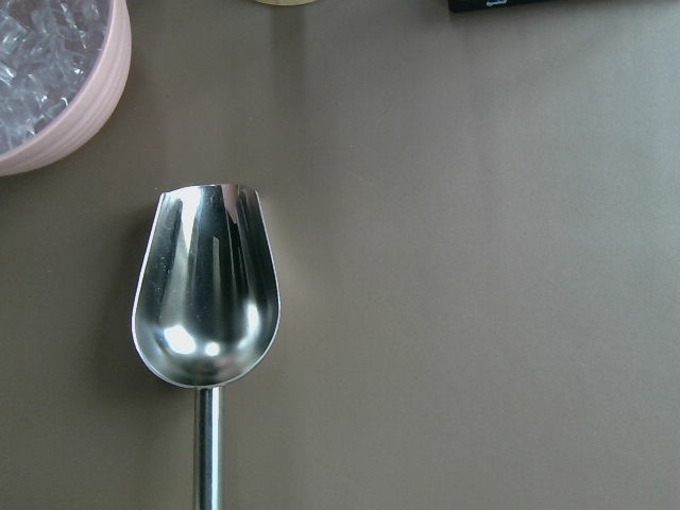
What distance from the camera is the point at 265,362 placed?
360 millimetres

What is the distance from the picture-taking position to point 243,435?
0.36m

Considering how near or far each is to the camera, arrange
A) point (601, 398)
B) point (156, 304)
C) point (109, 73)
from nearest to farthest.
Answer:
point (109, 73), point (156, 304), point (601, 398)

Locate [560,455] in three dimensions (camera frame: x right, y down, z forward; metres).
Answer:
(0.158, 0.146, 0.354)

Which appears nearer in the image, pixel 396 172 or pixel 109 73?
pixel 109 73

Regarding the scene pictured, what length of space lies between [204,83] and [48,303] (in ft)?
0.67

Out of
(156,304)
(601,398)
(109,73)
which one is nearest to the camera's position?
(109,73)

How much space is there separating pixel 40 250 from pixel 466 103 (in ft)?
1.12

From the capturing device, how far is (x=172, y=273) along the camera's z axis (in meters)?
0.34

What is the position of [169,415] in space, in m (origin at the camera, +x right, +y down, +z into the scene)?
(-0.125, 0.118, 0.357)

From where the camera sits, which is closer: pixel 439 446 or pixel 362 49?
pixel 439 446

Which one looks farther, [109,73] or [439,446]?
[439,446]

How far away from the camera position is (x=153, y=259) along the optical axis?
0.34 meters

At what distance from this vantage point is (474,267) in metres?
0.37

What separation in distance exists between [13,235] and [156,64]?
0.557ft

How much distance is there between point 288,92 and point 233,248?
0.420 ft

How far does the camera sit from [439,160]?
374mm

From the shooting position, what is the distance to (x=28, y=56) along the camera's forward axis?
0.33 meters

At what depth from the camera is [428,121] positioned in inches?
14.83

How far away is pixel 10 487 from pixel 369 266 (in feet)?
1.00

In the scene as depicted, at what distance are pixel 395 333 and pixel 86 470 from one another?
245 mm

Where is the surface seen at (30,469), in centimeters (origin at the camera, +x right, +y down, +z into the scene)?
(-22.5, 15.6, 35.4)

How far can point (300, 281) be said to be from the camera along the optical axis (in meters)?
0.37
